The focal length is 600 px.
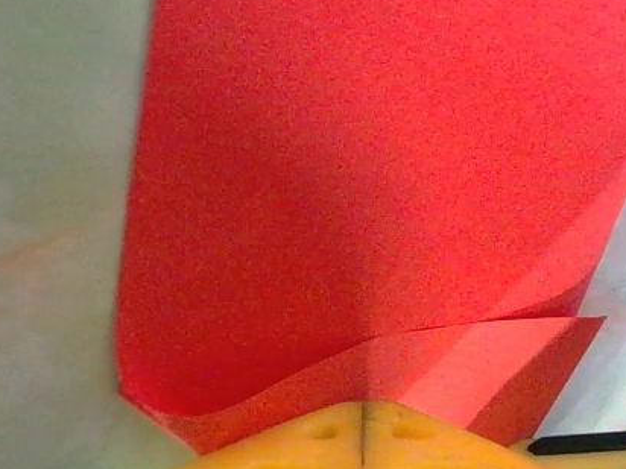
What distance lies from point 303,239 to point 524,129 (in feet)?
0.137

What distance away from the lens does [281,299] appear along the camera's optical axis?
0.074 m

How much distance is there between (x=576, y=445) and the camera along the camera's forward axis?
127mm

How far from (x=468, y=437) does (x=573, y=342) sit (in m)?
0.068

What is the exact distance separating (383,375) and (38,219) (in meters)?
0.057

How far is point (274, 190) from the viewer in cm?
6.6

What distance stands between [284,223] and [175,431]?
0.091 ft

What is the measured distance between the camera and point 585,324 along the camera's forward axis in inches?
5.24

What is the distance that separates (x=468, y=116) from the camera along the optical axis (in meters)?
0.080

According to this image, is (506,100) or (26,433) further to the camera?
(506,100)

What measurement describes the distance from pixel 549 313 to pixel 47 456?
3.69 inches

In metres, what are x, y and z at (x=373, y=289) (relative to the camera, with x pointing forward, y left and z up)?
(0.083, -0.008, -0.008)

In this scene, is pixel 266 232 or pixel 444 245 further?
pixel 444 245

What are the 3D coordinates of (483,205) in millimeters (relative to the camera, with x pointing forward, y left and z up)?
(91, -26, 4)

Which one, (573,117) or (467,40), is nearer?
(467,40)

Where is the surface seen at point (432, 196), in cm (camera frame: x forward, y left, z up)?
(8.3, -1.7, 0.5)

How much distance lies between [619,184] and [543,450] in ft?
0.193

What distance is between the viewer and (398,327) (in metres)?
0.090

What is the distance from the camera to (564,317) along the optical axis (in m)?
0.123

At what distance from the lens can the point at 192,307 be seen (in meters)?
0.066

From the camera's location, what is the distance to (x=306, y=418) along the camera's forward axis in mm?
84
